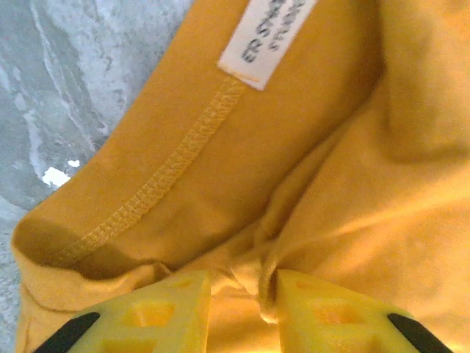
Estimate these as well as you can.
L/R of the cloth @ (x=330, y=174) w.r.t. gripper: right
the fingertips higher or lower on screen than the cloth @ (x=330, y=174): lower
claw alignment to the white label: right 0.008m, up 0.076m
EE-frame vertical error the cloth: up 0.035m
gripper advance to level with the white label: 0.027m
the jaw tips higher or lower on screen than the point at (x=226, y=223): lower
